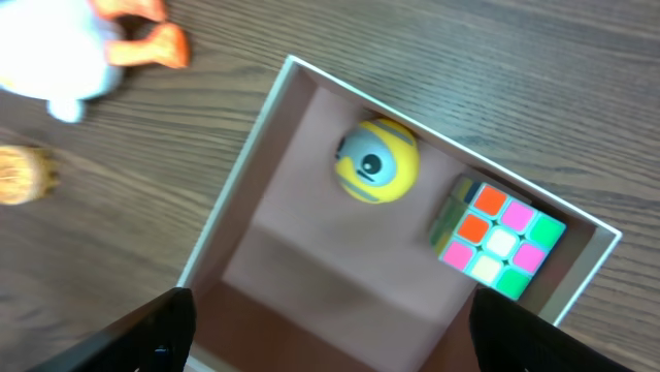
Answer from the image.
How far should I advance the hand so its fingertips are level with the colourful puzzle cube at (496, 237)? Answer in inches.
approximately 4.0 in
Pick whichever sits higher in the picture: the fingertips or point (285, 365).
the fingertips
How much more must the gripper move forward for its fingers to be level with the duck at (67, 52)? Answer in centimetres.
approximately 16.9 cm
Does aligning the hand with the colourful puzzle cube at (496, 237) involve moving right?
yes
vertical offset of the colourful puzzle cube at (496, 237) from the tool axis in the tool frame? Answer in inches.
1.7 in down
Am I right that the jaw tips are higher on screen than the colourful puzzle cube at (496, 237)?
no
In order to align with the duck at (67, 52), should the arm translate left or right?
left
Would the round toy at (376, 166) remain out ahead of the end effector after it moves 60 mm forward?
yes
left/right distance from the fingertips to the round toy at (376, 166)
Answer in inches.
1.2 in to the right
